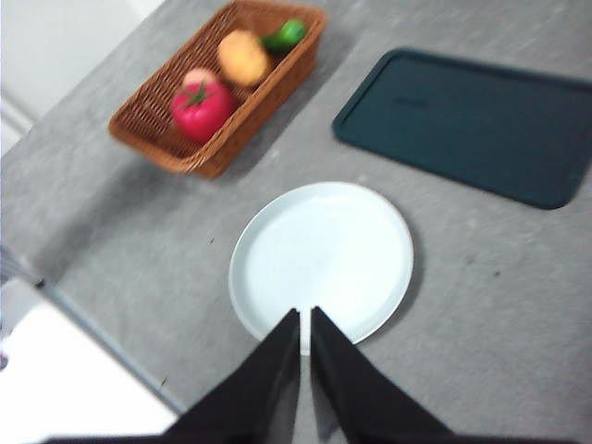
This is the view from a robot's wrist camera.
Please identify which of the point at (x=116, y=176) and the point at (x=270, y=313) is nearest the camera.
point at (x=270, y=313)
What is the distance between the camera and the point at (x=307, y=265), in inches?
16.6
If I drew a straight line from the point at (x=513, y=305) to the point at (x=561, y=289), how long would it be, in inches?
1.6
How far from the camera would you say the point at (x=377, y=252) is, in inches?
16.0
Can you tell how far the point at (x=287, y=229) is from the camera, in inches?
17.8
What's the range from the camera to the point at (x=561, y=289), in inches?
13.5
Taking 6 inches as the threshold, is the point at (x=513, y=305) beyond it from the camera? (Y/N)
Y
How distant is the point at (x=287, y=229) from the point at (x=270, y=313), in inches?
3.7
